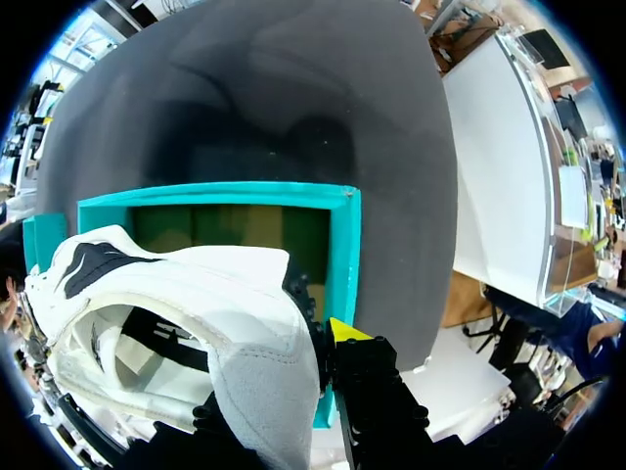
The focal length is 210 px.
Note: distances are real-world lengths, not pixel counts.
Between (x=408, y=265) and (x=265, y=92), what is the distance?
0.374m

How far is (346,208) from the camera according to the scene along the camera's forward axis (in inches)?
7.15

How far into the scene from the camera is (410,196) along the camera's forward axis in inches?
11.94

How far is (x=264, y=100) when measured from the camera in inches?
10.83

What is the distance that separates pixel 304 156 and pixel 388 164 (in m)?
0.132

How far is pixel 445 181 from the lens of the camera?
0.994 feet

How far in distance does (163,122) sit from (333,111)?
0.312 metres

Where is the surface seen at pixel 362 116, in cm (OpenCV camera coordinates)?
(8.2, -19.9, 28.5)

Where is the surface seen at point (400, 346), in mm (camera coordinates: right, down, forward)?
(171, 205, 336)

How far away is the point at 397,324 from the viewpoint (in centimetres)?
32.9

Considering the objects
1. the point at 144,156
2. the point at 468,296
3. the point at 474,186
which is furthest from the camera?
the point at 468,296

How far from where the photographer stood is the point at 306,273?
304 millimetres

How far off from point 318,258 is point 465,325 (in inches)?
62.18

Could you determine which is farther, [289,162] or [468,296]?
[468,296]

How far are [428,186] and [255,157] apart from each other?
285 millimetres

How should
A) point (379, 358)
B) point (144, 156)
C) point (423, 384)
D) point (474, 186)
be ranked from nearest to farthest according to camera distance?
point (379, 358), point (144, 156), point (474, 186), point (423, 384)

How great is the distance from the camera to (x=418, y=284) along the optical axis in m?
0.322

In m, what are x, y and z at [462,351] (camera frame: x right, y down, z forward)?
(1.118, 0.827, 1.067)

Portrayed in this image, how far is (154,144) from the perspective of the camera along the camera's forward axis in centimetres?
27.2

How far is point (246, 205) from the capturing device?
0.941 feet

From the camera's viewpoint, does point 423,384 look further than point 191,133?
Yes

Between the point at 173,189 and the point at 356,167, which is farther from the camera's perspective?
the point at 356,167

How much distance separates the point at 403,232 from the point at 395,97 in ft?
0.795
